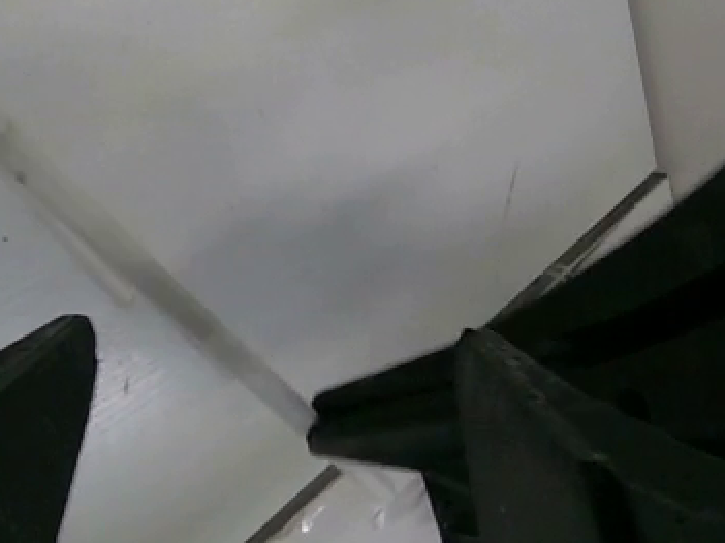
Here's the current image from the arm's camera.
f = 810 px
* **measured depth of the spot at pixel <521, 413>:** 4.3 inches.
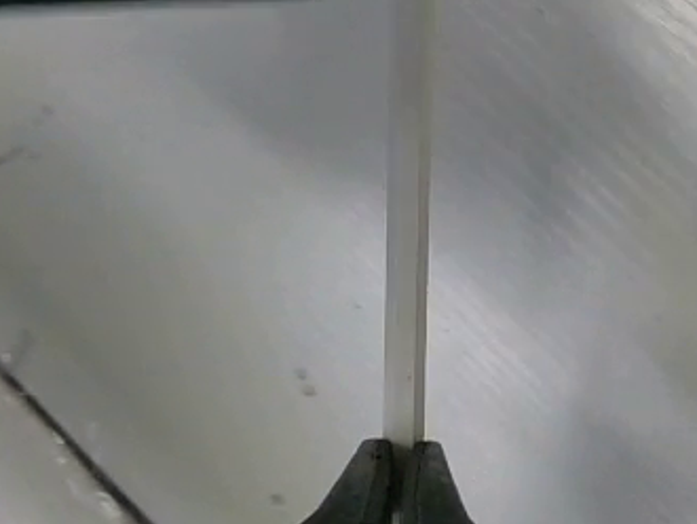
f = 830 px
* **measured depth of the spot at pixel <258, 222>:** 9.5 inches.
